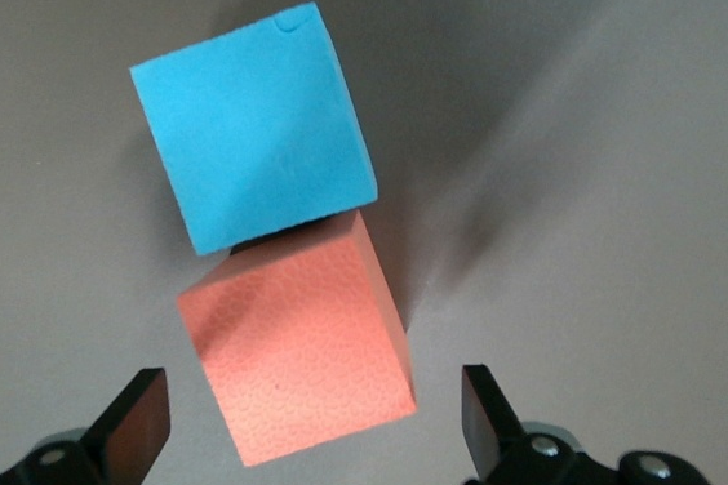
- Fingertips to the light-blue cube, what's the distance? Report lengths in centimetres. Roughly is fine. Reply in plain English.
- The distance from the fingertips to the light-blue cube is 9 centimeters.
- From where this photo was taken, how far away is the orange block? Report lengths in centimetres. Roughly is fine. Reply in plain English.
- The picture puts the orange block at a depth of 15 centimeters.
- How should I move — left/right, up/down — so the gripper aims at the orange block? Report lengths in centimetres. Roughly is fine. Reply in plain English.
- The gripper is lined up with the orange block once it moves 1 centimeter left and 2 centimeters up.
